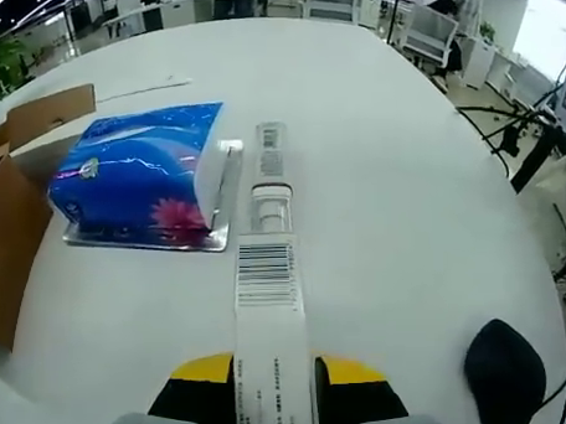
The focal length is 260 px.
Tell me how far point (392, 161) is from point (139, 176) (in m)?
0.23

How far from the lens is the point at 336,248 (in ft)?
0.60

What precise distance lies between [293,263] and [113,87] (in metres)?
0.50

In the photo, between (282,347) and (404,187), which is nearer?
(282,347)

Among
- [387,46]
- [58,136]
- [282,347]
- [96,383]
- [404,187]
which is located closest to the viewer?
[282,347]

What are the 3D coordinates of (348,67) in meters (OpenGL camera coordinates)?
(0.118, 0.263, -0.411)

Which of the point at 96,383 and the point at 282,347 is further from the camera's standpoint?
the point at 96,383

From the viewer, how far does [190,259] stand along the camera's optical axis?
0.17m

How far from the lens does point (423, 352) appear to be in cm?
13.6

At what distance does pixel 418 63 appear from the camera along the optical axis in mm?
2326

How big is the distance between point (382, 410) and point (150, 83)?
488mm

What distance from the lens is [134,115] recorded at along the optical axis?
0.18m

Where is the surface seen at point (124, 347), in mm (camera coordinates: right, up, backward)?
(-102, -86, -130)

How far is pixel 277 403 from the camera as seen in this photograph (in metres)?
0.07

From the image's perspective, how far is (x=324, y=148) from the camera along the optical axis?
25.2 centimetres

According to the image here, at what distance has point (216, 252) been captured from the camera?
177 mm

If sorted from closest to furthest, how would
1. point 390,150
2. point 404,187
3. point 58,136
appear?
point 404,187 → point 390,150 → point 58,136

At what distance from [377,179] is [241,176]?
12.2cm

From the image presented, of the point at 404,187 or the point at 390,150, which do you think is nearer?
the point at 404,187

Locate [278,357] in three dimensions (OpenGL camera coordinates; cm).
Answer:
(-0.1, -5.0, -8.0)

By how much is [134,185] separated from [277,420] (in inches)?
5.99

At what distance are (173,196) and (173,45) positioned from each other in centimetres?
60.6

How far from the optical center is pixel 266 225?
0.549 ft
